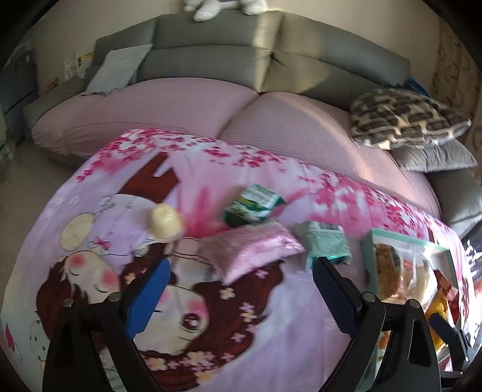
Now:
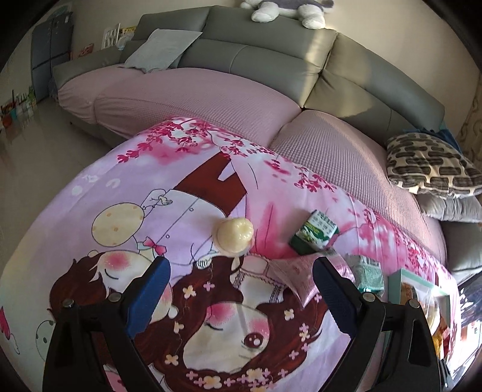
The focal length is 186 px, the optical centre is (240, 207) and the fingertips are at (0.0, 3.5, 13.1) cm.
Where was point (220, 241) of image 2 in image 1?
[152, 229]
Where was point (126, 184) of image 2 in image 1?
[83, 198]
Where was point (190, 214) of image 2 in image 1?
[129, 211]
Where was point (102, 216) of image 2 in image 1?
[66, 228]
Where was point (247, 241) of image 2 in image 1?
[176, 225]
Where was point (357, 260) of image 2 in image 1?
[306, 226]
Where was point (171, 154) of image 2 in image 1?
[117, 165]
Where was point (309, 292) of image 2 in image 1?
[236, 266]
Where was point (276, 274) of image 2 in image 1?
[204, 252]
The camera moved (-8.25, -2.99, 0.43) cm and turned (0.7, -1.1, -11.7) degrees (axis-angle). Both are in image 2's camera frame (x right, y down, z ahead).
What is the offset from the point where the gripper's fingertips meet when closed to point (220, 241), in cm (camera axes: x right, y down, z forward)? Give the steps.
Same point in image 1: (152, 229)
Lens distortion: too large to triangulate
Estimated depth ≈ 19.9 cm
Right of the camera = (x − centre x) × depth ÷ focal length = (220 − 240) × 19.9 ÷ 186 = -2.1 cm
Down from the camera = (y − centre y) × depth ÷ focal length = (241 − 207) × 19.9 ÷ 186 = 3.6 cm
Offset = (right, down, depth) − fingertips = (-2.1, 3.6, 19.9) − (0.0, 3.5, 13.1) = (-2.1, 0.1, 6.8) cm
If I closed now, would that point be between the fingertips? no
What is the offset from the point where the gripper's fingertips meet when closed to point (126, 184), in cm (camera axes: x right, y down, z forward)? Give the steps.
Same point in image 1: (83, 198)
Lens distortion: too large to triangulate
Estimated depth ≈ 21.5 cm
Right of the camera ≈ -15.3 cm
Down from the camera ≈ -3.1 cm
Offset = (right, down, depth) − fingertips = (-15.3, -3.1, 21.5) − (0.0, 3.5, 13.1) = (-15.3, -6.6, 8.4) cm
If I closed now, would that point be between the fingertips? no
